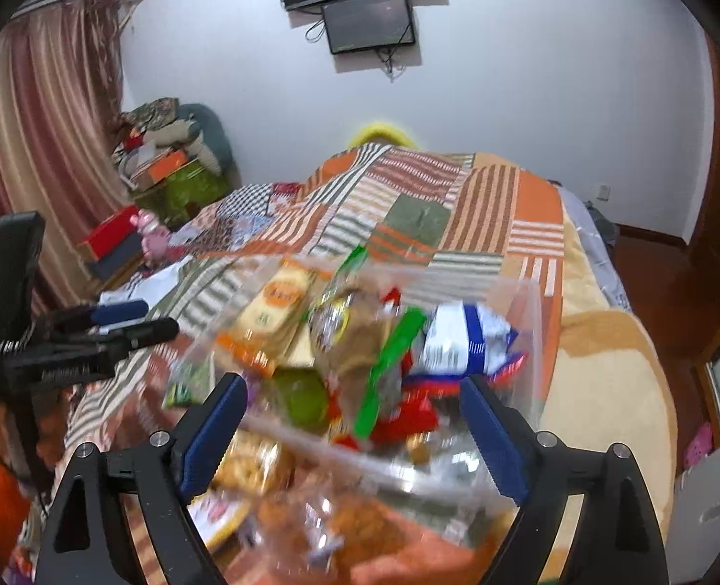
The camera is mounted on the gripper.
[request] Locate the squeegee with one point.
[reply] no squeegee visible
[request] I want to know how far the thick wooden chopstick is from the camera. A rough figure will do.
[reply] thick wooden chopstick not visible
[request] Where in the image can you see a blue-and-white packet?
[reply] (461, 338)
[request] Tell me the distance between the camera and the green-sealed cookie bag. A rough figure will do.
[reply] approximately 156 mm
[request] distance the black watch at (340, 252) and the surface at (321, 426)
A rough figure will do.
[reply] no black watch in view
